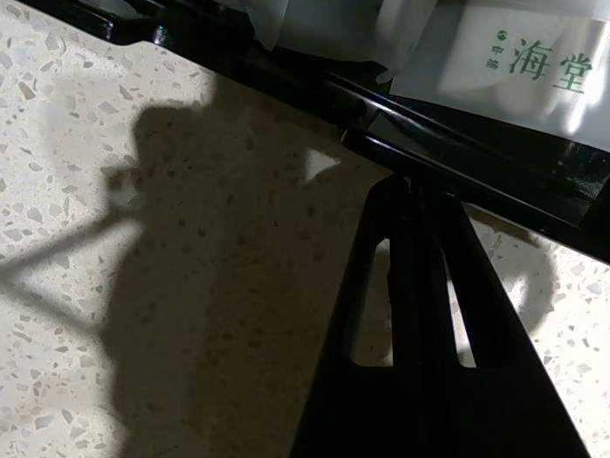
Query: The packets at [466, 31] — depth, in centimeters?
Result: 12.7 centimeters
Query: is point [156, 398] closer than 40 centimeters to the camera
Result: yes
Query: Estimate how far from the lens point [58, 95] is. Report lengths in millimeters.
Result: 165 millimeters
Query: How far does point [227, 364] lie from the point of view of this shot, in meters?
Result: 0.195 meters
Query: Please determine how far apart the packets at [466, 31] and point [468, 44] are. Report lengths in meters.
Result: 0.003 meters
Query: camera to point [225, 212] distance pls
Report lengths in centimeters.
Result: 17.4 centimeters
